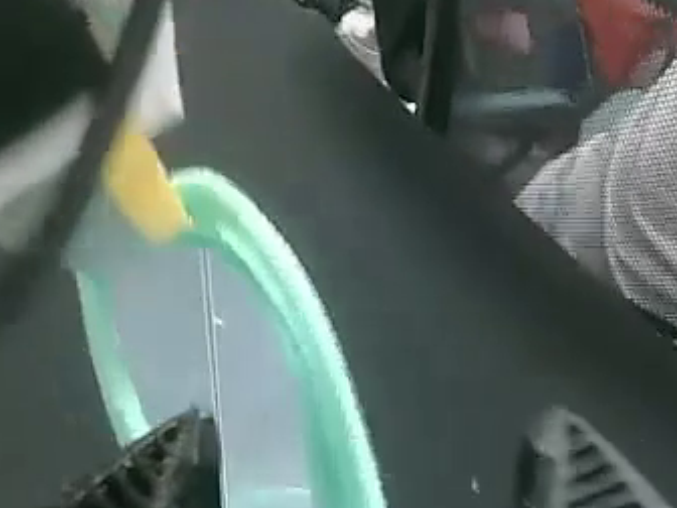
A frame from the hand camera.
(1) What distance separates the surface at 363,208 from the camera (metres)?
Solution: Around 0.552 m.
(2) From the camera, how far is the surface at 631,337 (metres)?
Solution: Roughly 0.523 m.
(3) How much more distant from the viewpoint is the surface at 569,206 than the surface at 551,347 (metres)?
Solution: Depth difference is 0.224 m.
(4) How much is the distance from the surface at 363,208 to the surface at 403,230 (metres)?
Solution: Around 0.028 m, point to point.
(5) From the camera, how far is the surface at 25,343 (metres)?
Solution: 0.405 m from the camera.
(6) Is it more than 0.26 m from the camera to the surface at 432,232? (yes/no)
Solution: Yes
